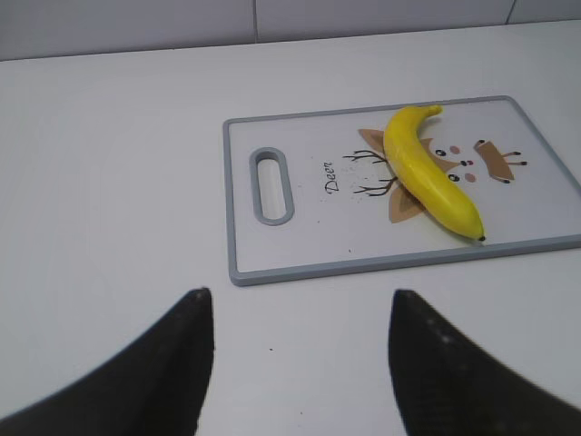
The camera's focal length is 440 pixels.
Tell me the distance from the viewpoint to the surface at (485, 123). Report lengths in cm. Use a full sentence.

Measured from the camera, the surface at (485, 123) is 53.9 centimetres away.

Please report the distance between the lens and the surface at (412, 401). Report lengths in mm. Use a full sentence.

The range from the camera to the surface at (412, 401) is 100 millimetres.

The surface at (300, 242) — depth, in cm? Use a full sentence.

The distance from the camera to the surface at (300, 242) is 42.0 centimetres.

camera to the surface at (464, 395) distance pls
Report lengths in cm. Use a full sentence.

The surface at (464, 395) lies at roughly 7.2 centimetres from the camera.

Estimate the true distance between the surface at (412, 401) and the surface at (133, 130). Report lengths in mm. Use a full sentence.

The segment joining the surface at (412, 401) and the surface at (133, 130) has a length of 502 millimetres.

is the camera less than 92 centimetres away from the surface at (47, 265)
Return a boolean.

True

